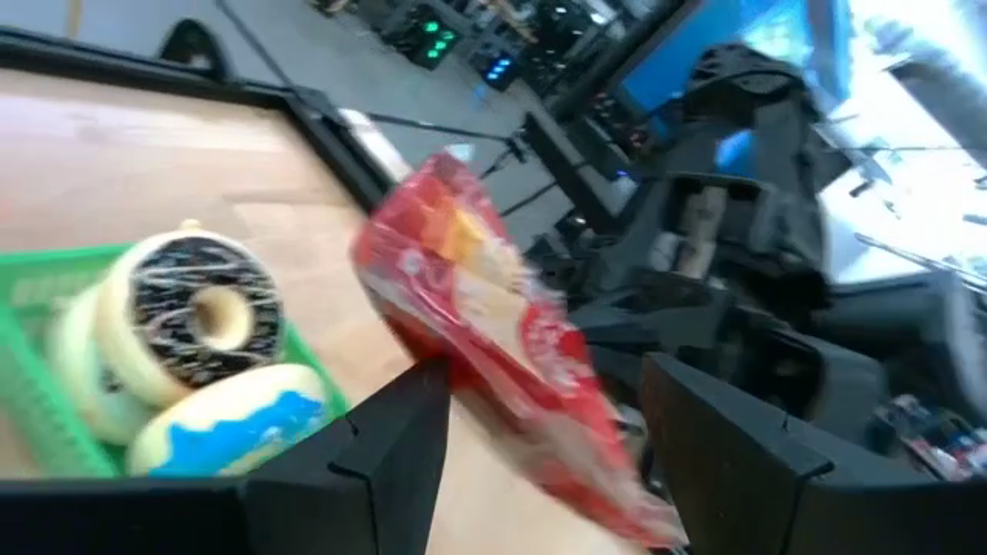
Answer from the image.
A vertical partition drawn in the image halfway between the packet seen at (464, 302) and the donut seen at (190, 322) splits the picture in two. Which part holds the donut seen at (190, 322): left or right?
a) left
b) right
a) left
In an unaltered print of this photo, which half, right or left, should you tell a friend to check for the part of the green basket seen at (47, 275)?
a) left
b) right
a) left
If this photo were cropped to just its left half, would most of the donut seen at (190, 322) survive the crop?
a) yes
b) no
a) yes
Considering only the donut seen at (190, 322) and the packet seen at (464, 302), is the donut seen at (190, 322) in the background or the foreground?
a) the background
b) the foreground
a) the background
